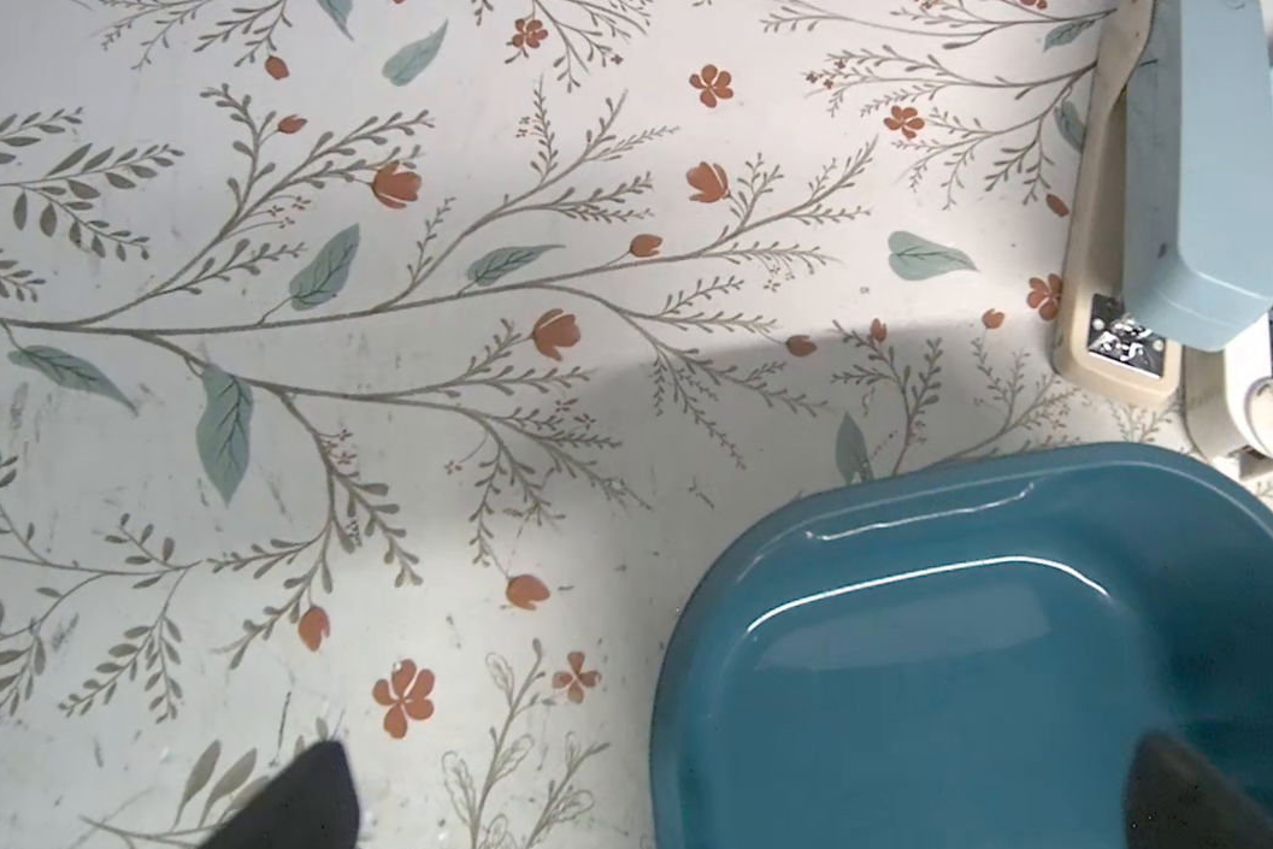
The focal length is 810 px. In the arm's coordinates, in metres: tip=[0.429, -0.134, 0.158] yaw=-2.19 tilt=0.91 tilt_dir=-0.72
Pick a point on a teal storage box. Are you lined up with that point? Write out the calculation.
Teal storage box: at (954, 785)
Where the gripper would land, going straight down: (687, 754)
Error right in the image ≈ 0.078 m
Error up in the image ≈ -0.009 m
Image right, in the arm's axes = (cos(yaw), sin(yaw)) = (cos(-2.19), sin(-2.19)) = (-0.580, -0.814)
Image up, in the arm's axes = (-sin(yaw), cos(yaw)) = (0.814, -0.580)
Move = error right * image right + error up * image up = 0.078 * (-0.580, -0.814) + (-0.009) * (0.814, -0.580) = (-0.053, -0.058) m
Target = tip + move = (0.429, -0.134) + (-0.053, -0.058) = (0.376, -0.192) m
Distance to move = sqrt((-0.053)^2 + (-0.058)^2) = 0.079 m
Lined up (within 0.02 m)? 0.079 >= 0.02, so no
